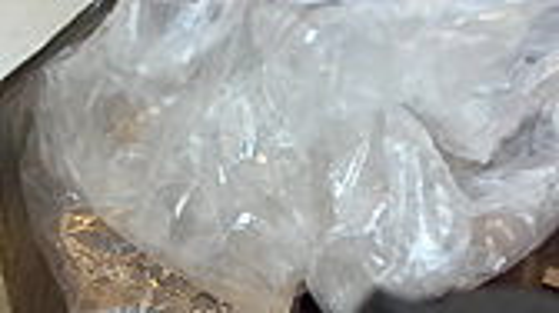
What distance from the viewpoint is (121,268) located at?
0.177 m

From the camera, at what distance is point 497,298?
2.41 inches

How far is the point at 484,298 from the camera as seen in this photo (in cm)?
6.1
